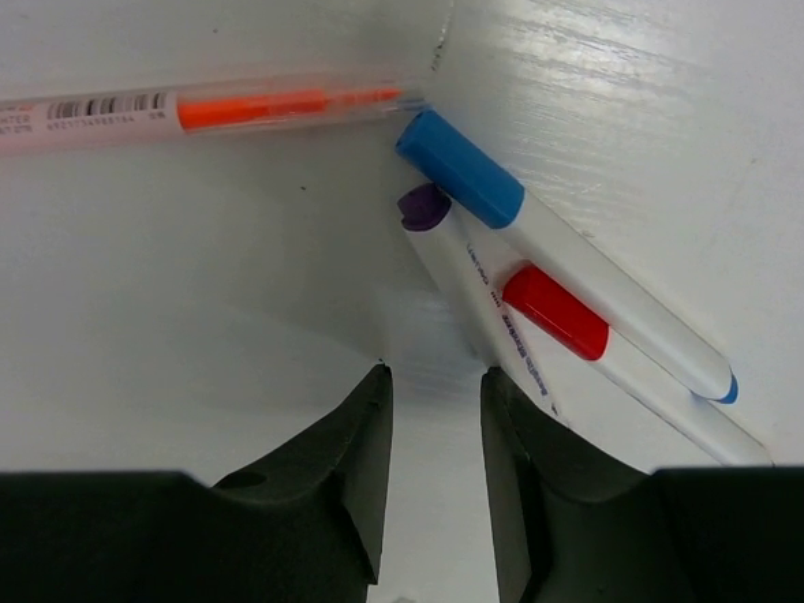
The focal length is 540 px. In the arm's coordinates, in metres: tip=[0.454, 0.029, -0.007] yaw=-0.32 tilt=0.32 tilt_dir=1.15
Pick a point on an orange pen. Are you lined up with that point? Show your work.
Orange pen: pixel (280, 103)
Going straight down, the gripper lands at: (435, 356)
Offset right in the picture ≈ -0.033 m
Offset up in the picture ≈ 0.071 m
Picture right, in the arm's axes = (cos(yaw), sin(yaw)) = (cos(-0.32), sin(-0.32)) = (0.949, -0.315)
Picture up, in the arm's axes = (-sin(yaw), cos(yaw)) = (0.315, 0.949)
Move = offset right × picture right + offset up × picture up = -0.033 × (0.949, -0.315) + 0.071 × (0.315, 0.949) = (-0.009, 0.078) m
Target = tip + move = (0.454, 0.029) + (-0.009, 0.078) = (0.445, 0.107) m
Length of the move = √((-0.009)² + 0.078²) = 0.079 m
Lined up (within 0.02 m)? 0.079 ≥ 0.02, so no
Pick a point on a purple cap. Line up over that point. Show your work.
Purple cap: pixel (426, 205)
Going straight down, the gripper lands at: (435, 356)
Offset right in the picture ≈ -0.002 m
Offset up in the picture ≈ 0.048 m
Picture right, in the arm's axes = (cos(yaw), sin(yaw)) = (cos(-0.32), sin(-0.32)) = (0.949, -0.315)
Picture up, in the arm's axes = (-sin(yaw), cos(yaw)) = (0.315, 0.949)
Move = offset right × picture right + offset up × picture up = -0.002 × (0.949, -0.315) + 0.048 × (0.315, 0.949) = (0.013, 0.046) m
Target = tip + move = (0.454, 0.029) + (0.013, 0.046) = (0.467, 0.075) m
Length of the move = √(0.013² + 0.046²) = 0.048 m
Already lined up (within 0.02 m)? 0.048 ≥ 0.02, so no
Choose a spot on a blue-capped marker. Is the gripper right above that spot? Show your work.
Blue-capped marker: pixel (432, 143)
Going straight down, the gripper lands at: (435, 356)
Offset right in the picture ≈ 0.000 m
Offset up in the picture ≈ 0.063 m
Picture right, in the arm's axes = (cos(yaw), sin(yaw)) = (cos(-0.32), sin(-0.32)) = (0.949, -0.315)
Picture up, in the arm's axes = (-sin(yaw), cos(yaw)) = (0.315, 0.949)
Move = offset right × picture right + offset up × picture up = 0.000 × (0.949, -0.315) + 0.063 × (0.315, 0.949) = (0.020, 0.060) m
Target = tip + move = (0.454, 0.029) + (0.020, 0.060) = (0.474, 0.089) m
Length of the move = √(0.020² + 0.060²) = 0.063 m
Lined up (within 0.02 m)? 0.063 ≥ 0.02, so no
